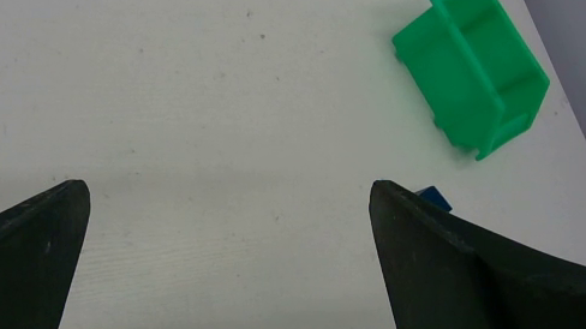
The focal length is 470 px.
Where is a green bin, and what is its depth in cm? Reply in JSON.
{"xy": [480, 79], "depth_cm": 48.5}
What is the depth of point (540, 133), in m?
0.65
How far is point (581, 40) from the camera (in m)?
0.73
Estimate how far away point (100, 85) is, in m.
0.37
